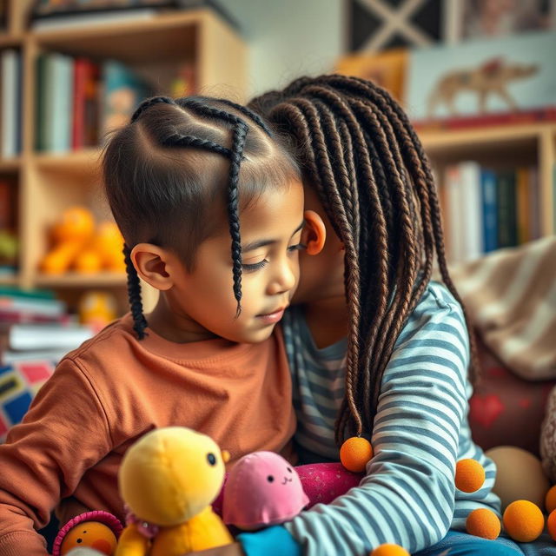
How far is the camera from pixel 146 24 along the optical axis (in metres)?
2.28

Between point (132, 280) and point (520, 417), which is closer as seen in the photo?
point (132, 280)

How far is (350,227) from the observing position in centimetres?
90

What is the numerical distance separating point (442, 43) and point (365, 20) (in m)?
0.27

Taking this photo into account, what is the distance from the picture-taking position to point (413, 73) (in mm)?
2129

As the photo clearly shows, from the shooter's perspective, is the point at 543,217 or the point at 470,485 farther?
the point at 543,217

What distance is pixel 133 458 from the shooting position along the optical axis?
616 mm

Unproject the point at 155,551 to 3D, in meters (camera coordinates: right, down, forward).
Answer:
(-0.11, 0.24, 0.65)

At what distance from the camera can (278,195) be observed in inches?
32.6

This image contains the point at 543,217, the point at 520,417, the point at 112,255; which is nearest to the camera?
the point at 520,417

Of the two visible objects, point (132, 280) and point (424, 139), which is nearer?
point (132, 280)

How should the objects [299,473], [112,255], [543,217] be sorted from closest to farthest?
1. [299,473]
2. [543,217]
3. [112,255]

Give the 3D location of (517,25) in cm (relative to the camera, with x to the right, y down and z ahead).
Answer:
(71, -75, 218)

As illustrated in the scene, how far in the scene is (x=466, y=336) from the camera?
0.88 metres

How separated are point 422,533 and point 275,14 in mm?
2078

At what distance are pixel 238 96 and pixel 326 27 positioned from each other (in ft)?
4.89

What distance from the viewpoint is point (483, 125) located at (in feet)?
6.68

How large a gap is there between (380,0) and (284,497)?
2.01m

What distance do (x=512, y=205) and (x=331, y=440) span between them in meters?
1.32

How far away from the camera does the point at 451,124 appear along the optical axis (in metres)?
2.06

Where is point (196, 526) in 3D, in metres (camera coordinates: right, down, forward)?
(-0.07, 0.22, 0.65)

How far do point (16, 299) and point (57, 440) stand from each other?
1.48 meters

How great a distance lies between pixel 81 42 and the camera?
8.00ft
